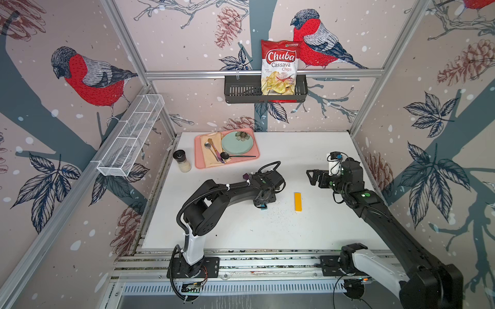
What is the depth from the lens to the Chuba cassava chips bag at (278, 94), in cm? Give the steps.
Edge pixels: (262, 94), (294, 94)
True span ≈ 15.4 cm
Span in the image = 294 − 262 = 32 px
Focal length ≈ 190 px
Depth = focal length × true span ÷ span in the image = 190 × 15.4 ÷ 32 = 91.4 cm
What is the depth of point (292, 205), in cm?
92.1
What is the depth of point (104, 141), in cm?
70.7
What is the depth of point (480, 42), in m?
0.558
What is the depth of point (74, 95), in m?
0.604
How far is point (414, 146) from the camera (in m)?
0.798
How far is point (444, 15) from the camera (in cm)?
66.1
